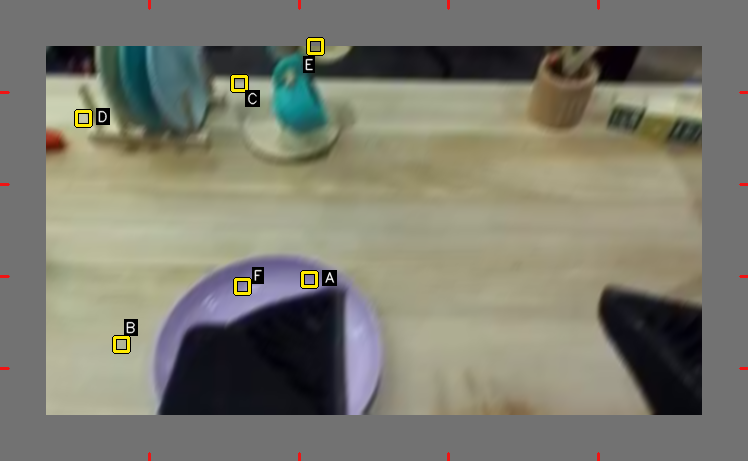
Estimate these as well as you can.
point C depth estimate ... 69 cm
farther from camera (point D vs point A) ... Point D
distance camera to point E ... 56 cm
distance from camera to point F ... 50 cm
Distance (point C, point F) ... 30 cm
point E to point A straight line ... 22 cm
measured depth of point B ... 47 cm
